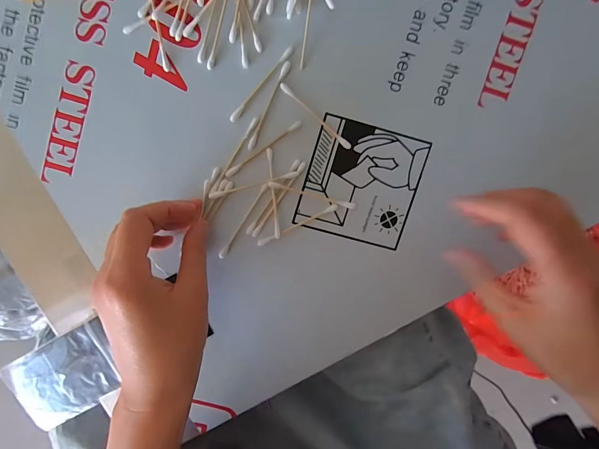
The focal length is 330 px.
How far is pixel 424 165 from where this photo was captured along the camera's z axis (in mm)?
267

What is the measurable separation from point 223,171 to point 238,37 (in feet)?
0.333

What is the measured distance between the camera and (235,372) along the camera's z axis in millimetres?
292

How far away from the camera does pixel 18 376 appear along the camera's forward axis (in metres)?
0.281

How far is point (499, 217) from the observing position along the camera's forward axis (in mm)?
199

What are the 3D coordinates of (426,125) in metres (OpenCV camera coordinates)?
(0.102, -0.080, 0.264)

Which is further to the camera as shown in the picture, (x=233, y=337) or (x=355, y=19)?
(x=233, y=337)

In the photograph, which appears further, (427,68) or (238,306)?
(238,306)

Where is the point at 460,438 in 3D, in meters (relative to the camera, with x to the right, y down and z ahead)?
(0.128, 0.170, 0.261)

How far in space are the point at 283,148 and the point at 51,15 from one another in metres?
0.201

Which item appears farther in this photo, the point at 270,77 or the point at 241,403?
the point at 241,403

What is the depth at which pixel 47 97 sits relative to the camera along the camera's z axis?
0.256 metres

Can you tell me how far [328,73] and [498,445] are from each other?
0.342 metres

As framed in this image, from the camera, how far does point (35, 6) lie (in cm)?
24.8

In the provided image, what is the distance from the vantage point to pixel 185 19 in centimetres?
24.6

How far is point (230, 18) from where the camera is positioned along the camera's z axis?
24.7cm

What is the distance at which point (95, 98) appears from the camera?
25.6cm

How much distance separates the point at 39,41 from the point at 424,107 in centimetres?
30.2

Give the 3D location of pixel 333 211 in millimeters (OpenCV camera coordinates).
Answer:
(28, -10, 269)

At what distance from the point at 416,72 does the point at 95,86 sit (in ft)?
0.825
